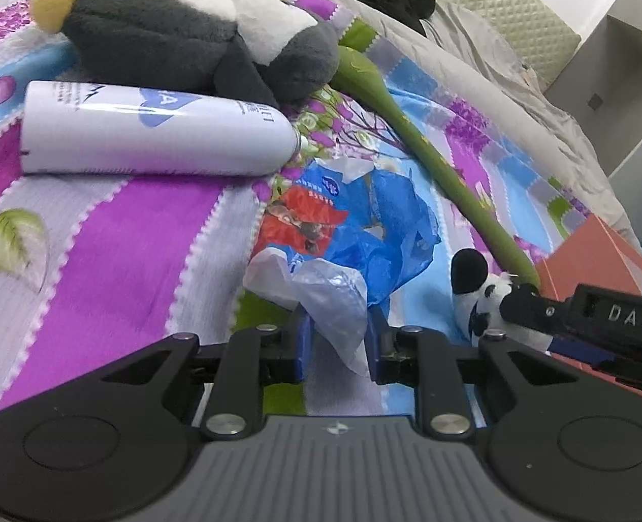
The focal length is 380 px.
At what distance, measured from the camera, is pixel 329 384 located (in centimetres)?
21.0

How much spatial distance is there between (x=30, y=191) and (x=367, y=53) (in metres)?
0.55

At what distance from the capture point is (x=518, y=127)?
62.3 centimetres

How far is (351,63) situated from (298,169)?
0.25 meters

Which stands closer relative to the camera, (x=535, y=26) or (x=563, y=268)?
(x=563, y=268)

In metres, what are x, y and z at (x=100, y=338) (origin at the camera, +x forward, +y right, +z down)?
(0.158, -0.106, 0.040)

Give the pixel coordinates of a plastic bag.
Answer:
[335,259]

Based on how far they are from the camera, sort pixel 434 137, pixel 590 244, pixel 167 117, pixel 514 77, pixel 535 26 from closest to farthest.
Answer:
pixel 167 117, pixel 590 244, pixel 434 137, pixel 514 77, pixel 535 26

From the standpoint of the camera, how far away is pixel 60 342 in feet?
0.48

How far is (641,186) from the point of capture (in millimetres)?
1571

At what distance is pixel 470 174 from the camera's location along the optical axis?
509 millimetres

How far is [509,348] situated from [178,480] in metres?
0.08

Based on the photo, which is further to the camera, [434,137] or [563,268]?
[434,137]

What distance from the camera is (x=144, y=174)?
243mm

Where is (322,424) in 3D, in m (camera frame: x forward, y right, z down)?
(0.063, 0.000, 0.029)

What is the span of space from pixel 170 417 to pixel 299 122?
1.152 ft

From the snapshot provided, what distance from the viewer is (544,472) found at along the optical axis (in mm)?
45

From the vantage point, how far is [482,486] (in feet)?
0.15
